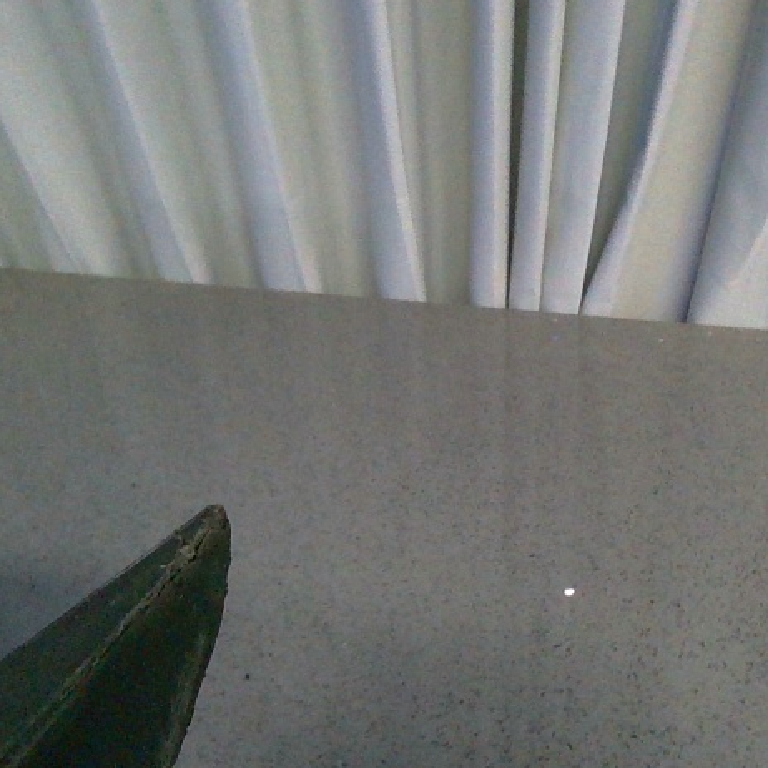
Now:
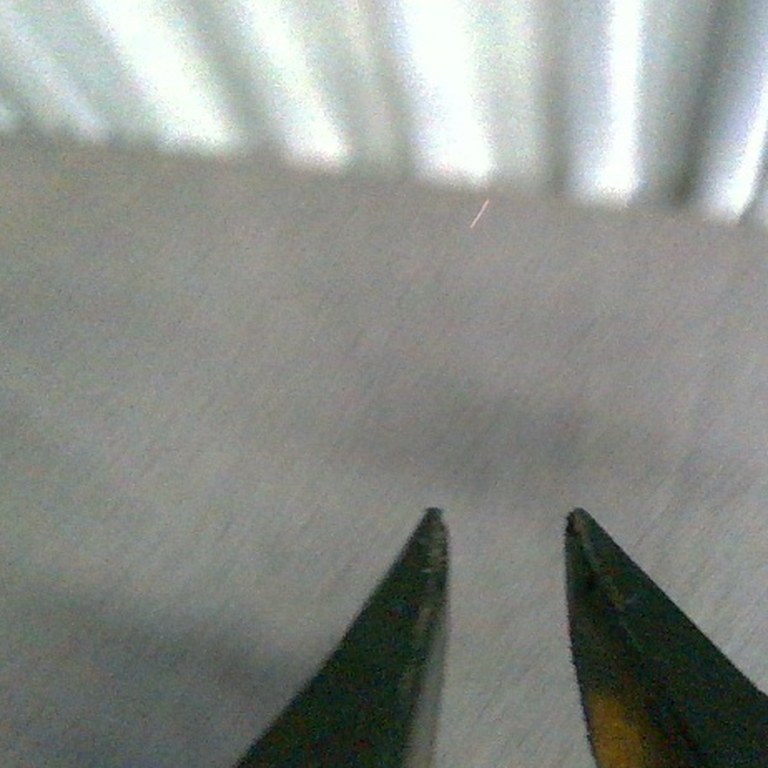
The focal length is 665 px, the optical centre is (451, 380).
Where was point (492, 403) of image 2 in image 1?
[299, 407]
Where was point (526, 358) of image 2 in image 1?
[329, 383]
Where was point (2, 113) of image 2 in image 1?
out of view
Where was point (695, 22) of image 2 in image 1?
[444, 170]
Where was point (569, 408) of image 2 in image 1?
[357, 408]
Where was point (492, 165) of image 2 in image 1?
[322, 279]
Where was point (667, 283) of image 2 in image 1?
[440, 343]
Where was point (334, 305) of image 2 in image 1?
[183, 357]
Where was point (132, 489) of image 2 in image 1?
out of view
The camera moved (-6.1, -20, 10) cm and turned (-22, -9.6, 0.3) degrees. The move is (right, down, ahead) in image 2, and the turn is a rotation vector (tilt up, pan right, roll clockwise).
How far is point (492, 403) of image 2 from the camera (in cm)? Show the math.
In image 1: (299, 407)
Lens distortion: small
Corrected for the turn = (299, 407) rotated by (22, 9.6, -0.3) degrees = (408, 145)
Shift in y = 145 - 403 = -258 px
Pixels from centre = 145 - 380 = -235 px
Depth = (focal length * move down - pixels from centre * move ahead) / shift = (665 * (-20) - (-235) * 10) / (-258) = (-13300 - (-2350)) / (-258) = -10950 / (-258) = 42.4 cm
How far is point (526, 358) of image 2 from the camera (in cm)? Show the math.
In image 1: (329, 383)
Lens distortion: small
Corrected for the turn = (329, 383) rotated by (22, 9.6, -0.3) degrees = (438, 117)
Shift in y = 117 - 358 = -241 px
Pixels from centre = 117 - 380 = -263 px
Depth = (focal length * move down - pixels from centre * move ahead) / shift = (665 * (-20) - (-263) * 10) / (-241) = (-13300 - (-2630)) / (-241) = -10670 / (-241) = 44.3 cm
